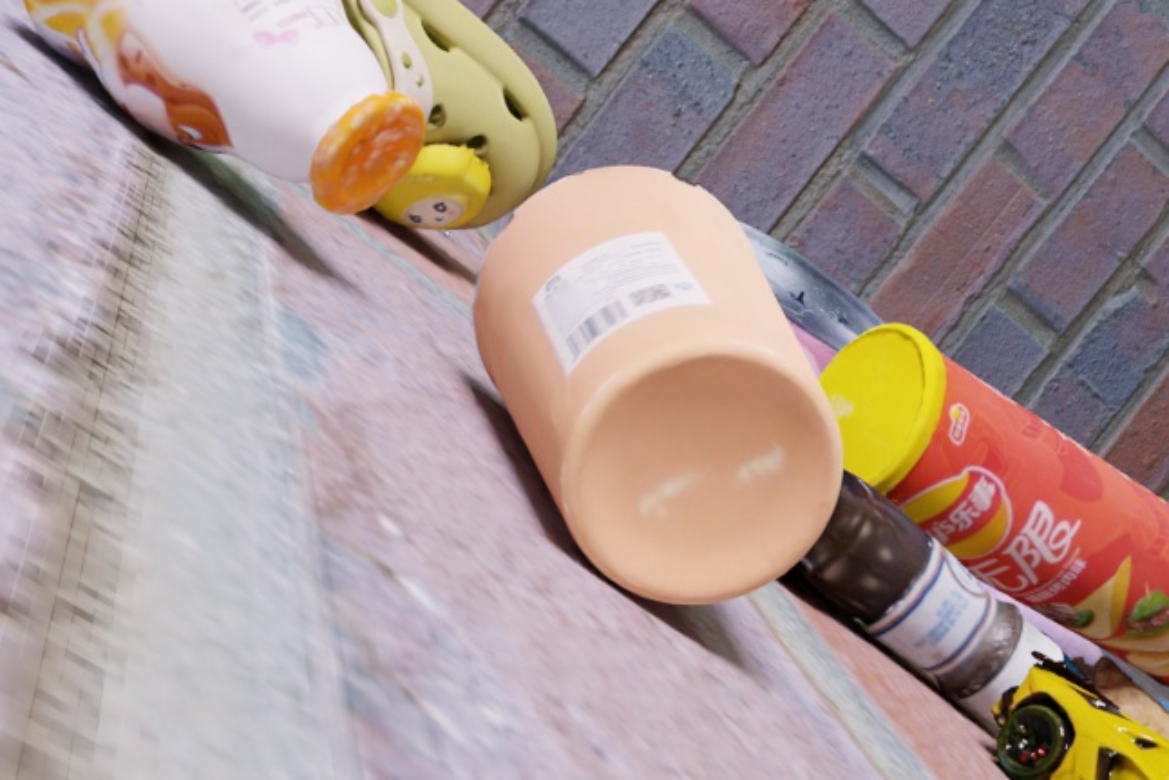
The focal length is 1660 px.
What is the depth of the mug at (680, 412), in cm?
38.9
